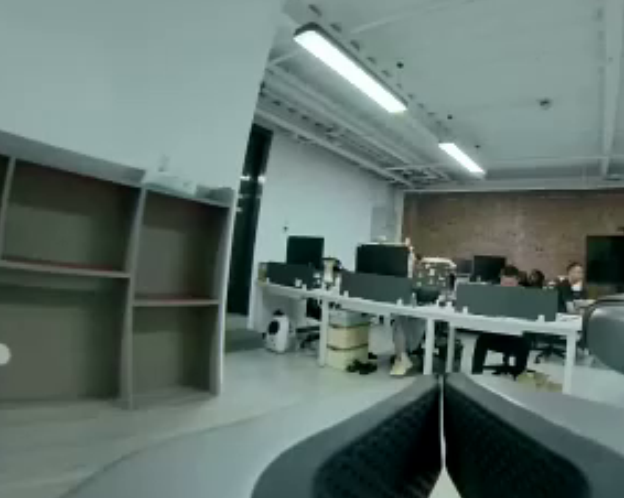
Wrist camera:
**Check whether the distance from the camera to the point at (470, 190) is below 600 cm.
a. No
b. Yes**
b.

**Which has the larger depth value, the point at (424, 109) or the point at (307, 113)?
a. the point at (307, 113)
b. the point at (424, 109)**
a.

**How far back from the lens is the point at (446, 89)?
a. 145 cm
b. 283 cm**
b.

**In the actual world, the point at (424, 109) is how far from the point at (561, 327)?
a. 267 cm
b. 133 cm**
a.

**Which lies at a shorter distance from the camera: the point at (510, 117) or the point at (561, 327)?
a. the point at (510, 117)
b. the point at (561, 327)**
b.

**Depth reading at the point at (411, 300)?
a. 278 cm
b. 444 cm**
a.

